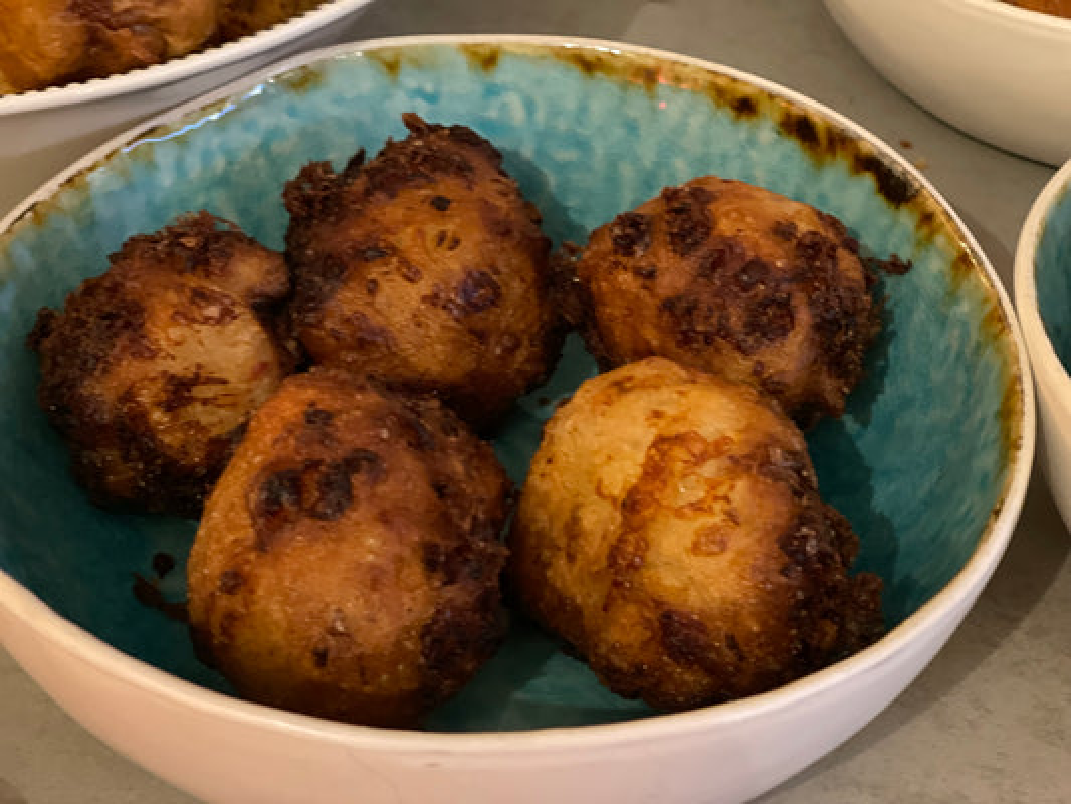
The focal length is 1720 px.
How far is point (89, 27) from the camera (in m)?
0.373
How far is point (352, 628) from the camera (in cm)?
28.5
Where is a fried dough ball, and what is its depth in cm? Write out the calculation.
Location: (686, 539)
Opposite edges: (549, 423), (830, 660)
Span in pixels = √((830 - 549)² + (660 - 423)²) = 368 px
Real span ≈ 6.4 cm
Distance = focal length × real span / span in pixels = 1720 × 6.4 / 368 = 29.9 cm
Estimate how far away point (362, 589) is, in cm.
28.6
